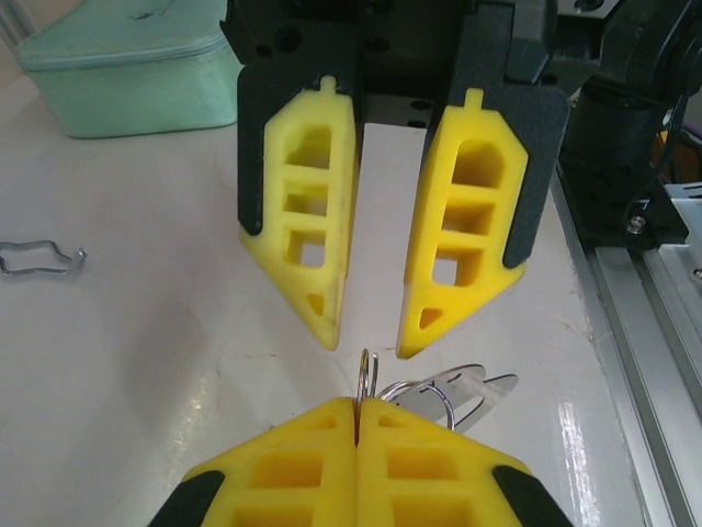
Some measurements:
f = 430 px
<question>how far away is point (x=502, y=111) from point (x=38, y=70)
Options: 110.2 cm | 51.3 cm</question>
<answer>51.3 cm</answer>
<question>Who is nearer to the camera, point (x=666, y=449) or point (x=258, y=190)?
Options: point (x=258, y=190) | point (x=666, y=449)</question>
<answer>point (x=258, y=190)</answer>
<question>Tell me which of point (x=38, y=70) and point (x=114, y=468) is more distant from the lens.
Options: point (x=38, y=70) | point (x=114, y=468)</question>
<answer>point (x=38, y=70)</answer>
<question>how far is point (x=363, y=193) from point (x=114, y=468) in real life
Options: 9.3 cm | 15.5 cm | 26.0 cm</question>
<answer>26.0 cm</answer>
<question>How far away from the viewer does point (x=502, y=111) sit?
Options: 16.8 cm | 9.2 cm</question>
<answer>9.2 cm</answer>
<question>dist point (x=258, y=190) to point (x=88, y=107)?
Options: 46.1 cm | 70.1 cm</question>
<answer>46.1 cm</answer>
<question>what depth is point (x=88, y=107) at
Options: 25.9 cm | 8.4 cm | 45.3 cm | 14.8 cm</question>
<answer>45.3 cm</answer>
